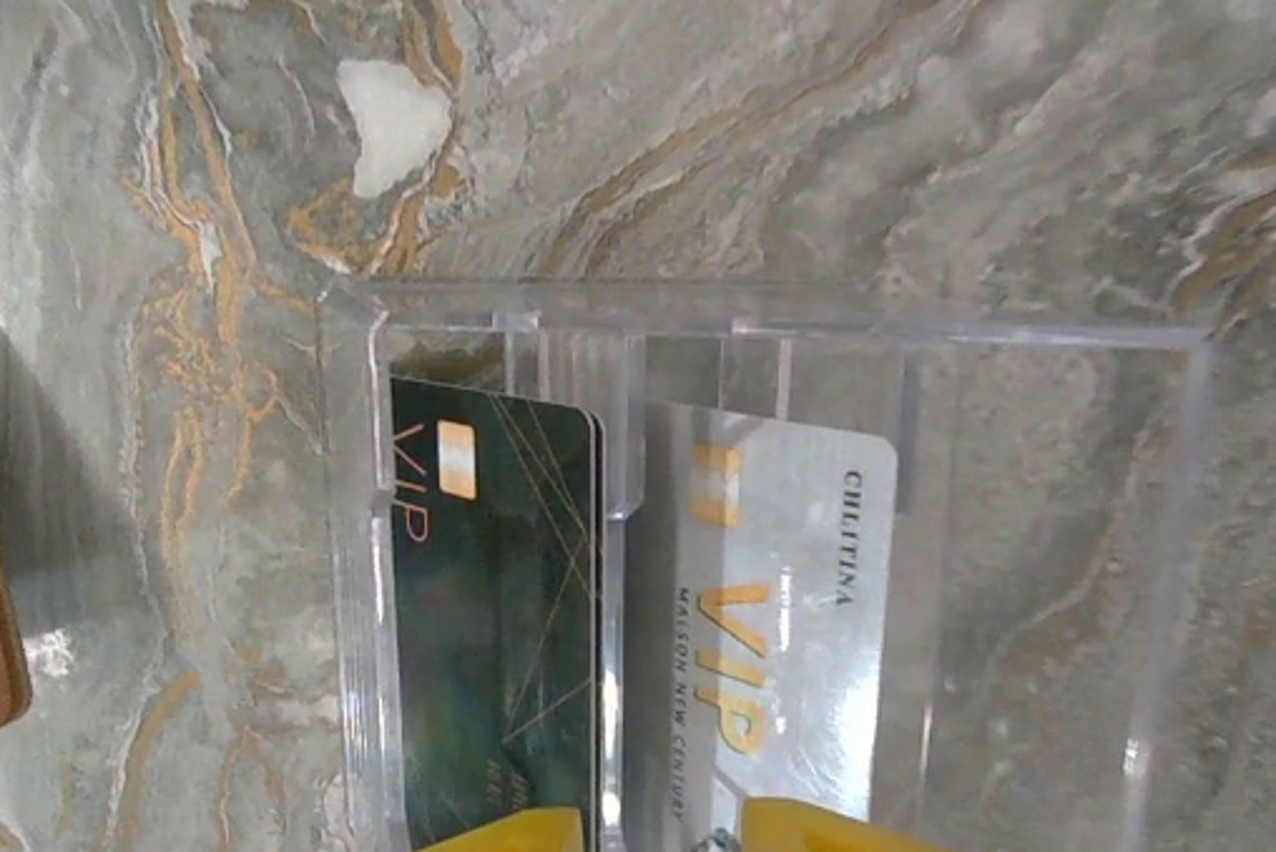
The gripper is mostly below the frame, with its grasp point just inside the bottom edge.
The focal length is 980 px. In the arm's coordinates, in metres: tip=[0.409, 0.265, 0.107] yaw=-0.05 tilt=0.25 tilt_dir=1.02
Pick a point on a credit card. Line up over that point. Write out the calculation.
Credit card: pixel (498, 473)
Going straight down, the gripper lands at: (617, 650)
Offset right in the image ≈ -0.015 m
Offset up in the image ≈ 0.024 m
Image right, in the arm's axes = (cos(yaw), sin(yaw)) = (cos(-0.05), sin(-0.05)) = (0.999, -0.050)
Image up, in the arm's axes = (-sin(yaw), cos(yaw)) = (0.050, 0.999)
Move = offset right · image right + offset up · image up = -0.015 · (0.999, -0.050) + 0.024 · (0.050, 0.999) = (-0.014, 0.025) m
Goal = tip + move = (0.409, 0.265) + (-0.014, 0.025) = (0.395, 0.290) m
Distance to move = √((-0.014)² + 0.025²) = 0.029 m
Lined up before the move (within 0.02 m)? 0.029 ≥ 0.02, so no
